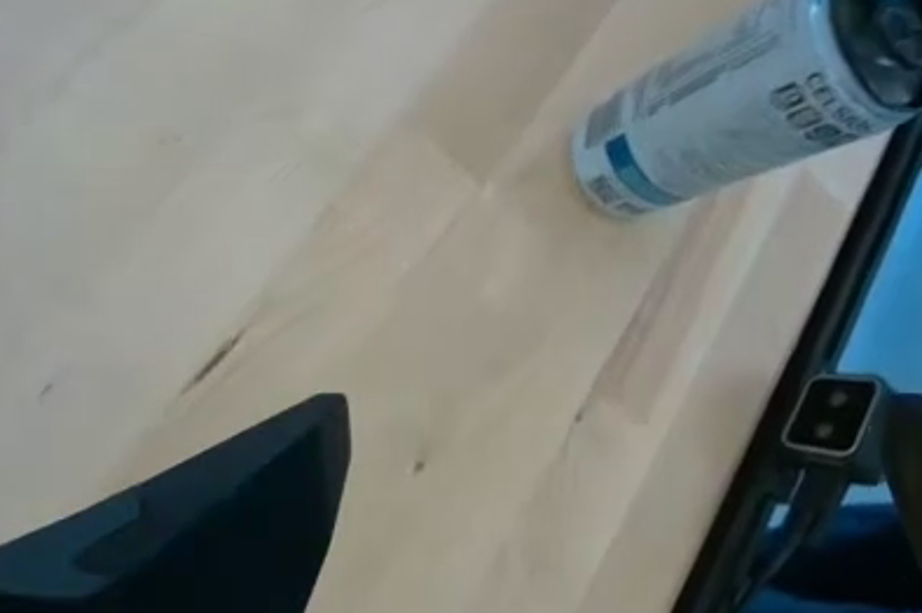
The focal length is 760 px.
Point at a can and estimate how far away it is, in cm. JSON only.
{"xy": [820, 71], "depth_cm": 22.6}
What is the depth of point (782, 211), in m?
0.417
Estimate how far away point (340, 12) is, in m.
0.313
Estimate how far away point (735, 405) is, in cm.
38.6
